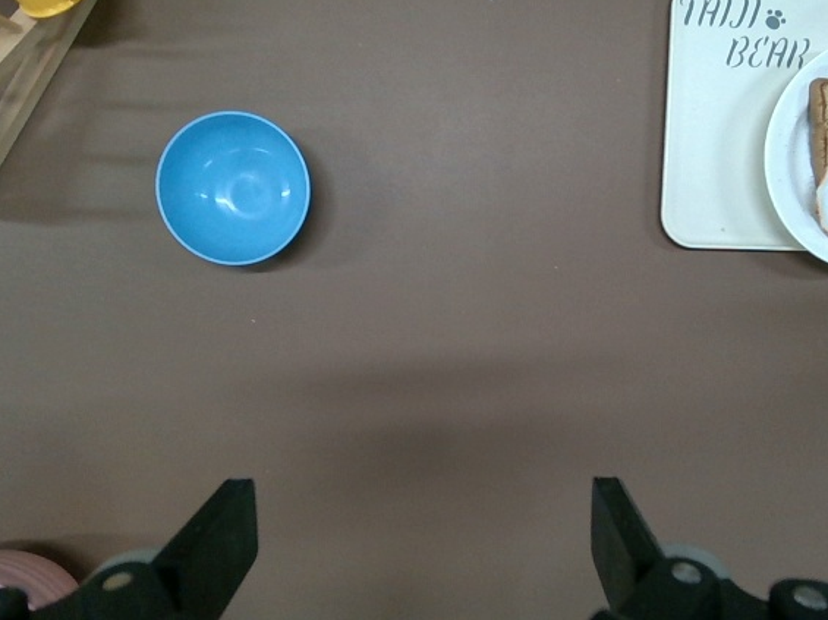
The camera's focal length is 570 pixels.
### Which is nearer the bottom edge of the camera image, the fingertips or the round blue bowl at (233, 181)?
the fingertips

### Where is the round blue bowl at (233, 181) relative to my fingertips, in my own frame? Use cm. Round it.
left: 21; up: 12; forward: 38

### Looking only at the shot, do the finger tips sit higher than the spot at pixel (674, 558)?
yes

